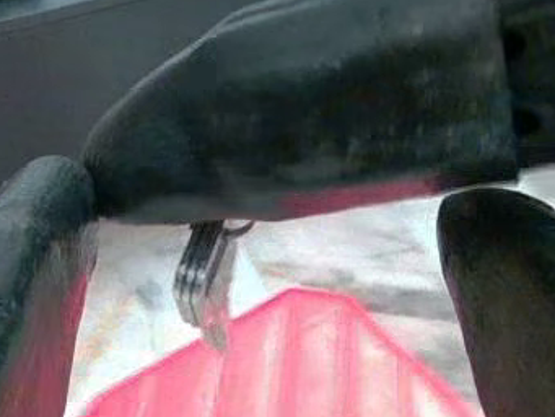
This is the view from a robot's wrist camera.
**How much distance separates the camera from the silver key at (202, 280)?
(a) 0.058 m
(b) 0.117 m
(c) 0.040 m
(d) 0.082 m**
(b)

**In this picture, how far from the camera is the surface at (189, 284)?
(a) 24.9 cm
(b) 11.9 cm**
(b)

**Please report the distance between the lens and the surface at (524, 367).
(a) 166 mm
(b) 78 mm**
(b)

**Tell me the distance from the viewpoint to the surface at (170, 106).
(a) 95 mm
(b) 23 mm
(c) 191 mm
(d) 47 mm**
(a)

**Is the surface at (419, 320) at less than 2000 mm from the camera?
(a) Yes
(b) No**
(a)

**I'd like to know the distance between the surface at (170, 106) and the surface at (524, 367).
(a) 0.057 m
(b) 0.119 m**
(a)

